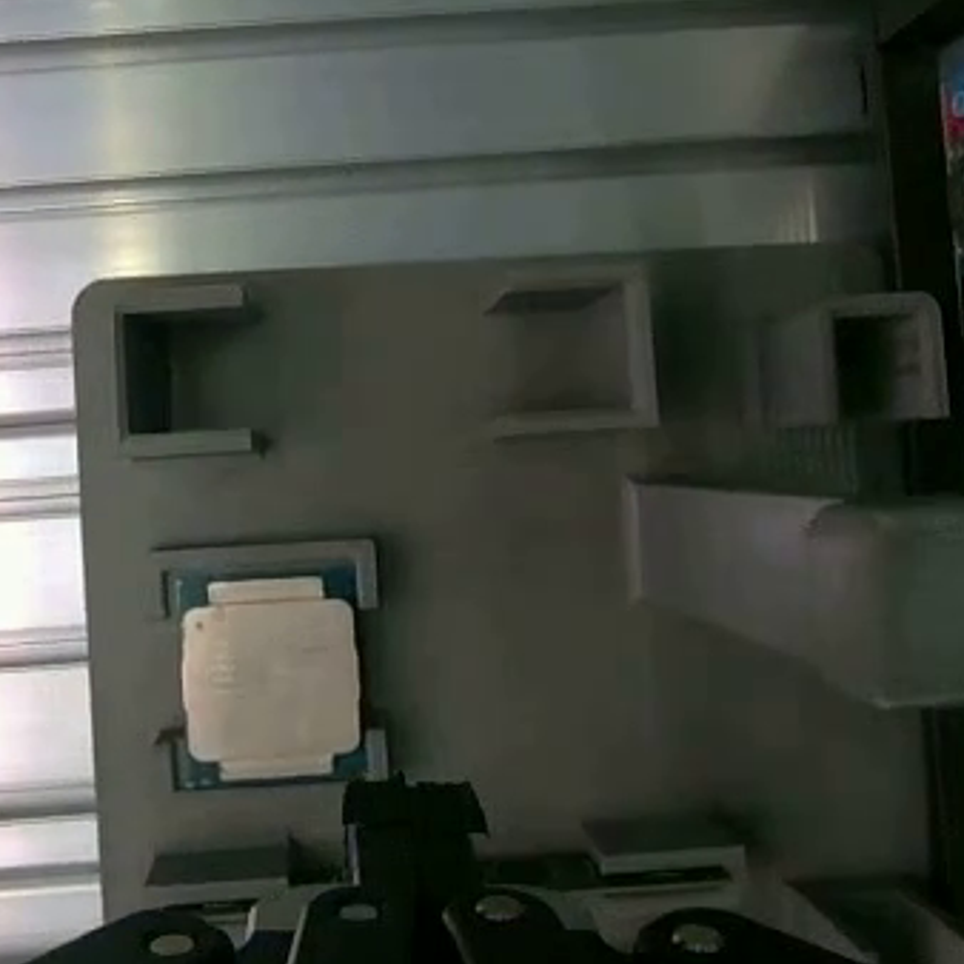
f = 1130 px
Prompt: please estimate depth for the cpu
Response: 27.8 cm.

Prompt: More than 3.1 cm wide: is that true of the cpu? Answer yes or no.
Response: Yes.

